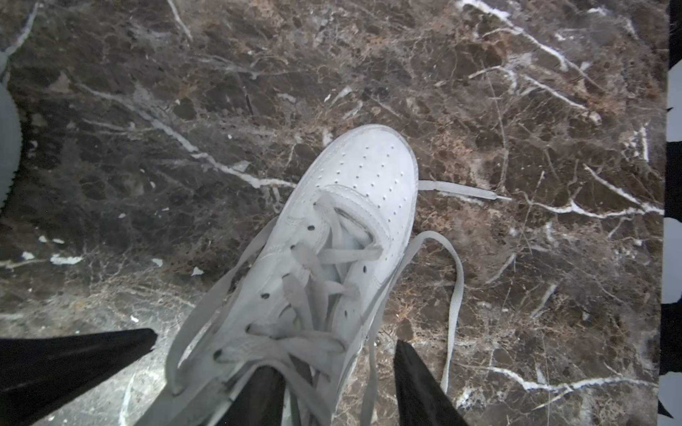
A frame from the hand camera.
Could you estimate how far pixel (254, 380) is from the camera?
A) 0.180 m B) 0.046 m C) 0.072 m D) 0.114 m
C)
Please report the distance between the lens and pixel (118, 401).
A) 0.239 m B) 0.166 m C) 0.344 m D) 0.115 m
B)
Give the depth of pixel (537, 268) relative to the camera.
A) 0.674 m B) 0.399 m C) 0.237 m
C)
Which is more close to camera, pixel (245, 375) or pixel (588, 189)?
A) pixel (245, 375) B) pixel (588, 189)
A)
